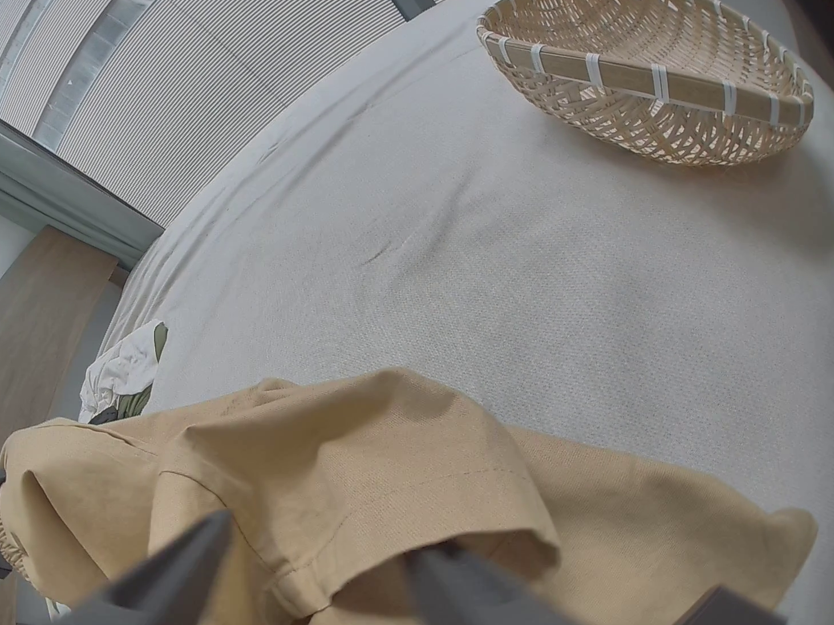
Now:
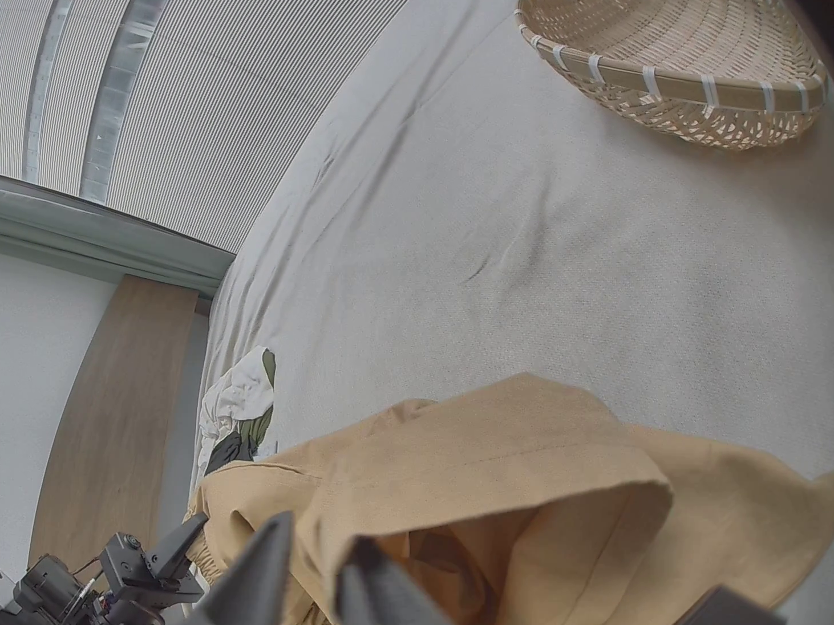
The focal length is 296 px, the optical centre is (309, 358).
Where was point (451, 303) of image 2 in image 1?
[341, 286]
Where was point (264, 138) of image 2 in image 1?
[223, 118]
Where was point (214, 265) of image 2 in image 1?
[141, 236]
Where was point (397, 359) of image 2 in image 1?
[276, 340]
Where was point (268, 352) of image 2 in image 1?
[163, 325]
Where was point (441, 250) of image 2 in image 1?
[346, 234]
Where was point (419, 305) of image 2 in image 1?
[310, 286]
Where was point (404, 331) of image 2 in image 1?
[290, 311]
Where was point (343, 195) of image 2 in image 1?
[274, 179]
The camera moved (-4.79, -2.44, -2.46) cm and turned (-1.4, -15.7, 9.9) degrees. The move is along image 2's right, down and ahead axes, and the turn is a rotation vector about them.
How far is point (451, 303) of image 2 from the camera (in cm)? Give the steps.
Match in image 1: (341, 286)
Lens distortion: too large to triangulate
Estimated depth ≈ 24.3 cm
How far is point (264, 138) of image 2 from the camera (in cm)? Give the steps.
Match in image 1: (223, 118)
Lens distortion: too large to triangulate
Estimated depth ≈ 97.3 cm
